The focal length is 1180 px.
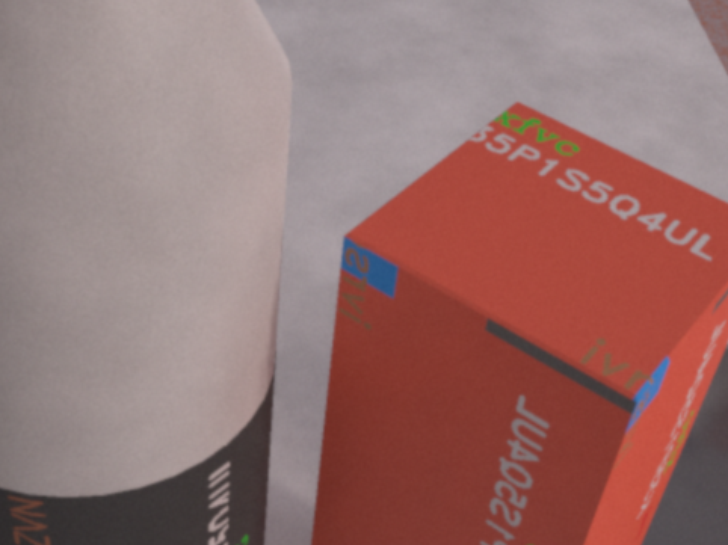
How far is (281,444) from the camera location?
46.4cm

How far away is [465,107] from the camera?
652 mm

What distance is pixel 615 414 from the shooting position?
226 mm

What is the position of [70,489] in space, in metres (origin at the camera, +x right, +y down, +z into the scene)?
(-0.062, 0.046, 0.249)

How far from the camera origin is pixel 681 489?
46.0cm

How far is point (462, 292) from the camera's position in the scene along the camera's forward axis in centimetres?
23.8

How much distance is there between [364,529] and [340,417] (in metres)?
0.04

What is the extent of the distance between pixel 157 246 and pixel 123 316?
17 mm

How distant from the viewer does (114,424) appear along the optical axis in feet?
0.78

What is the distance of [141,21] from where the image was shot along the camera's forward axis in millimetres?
197

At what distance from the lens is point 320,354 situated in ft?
1.65

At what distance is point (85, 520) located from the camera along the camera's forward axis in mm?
257

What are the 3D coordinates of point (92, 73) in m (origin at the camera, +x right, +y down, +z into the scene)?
(-0.045, -0.033, 0.195)

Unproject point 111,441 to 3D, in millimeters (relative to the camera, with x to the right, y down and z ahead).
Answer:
(-51, 34, 241)

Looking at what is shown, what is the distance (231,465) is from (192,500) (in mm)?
12
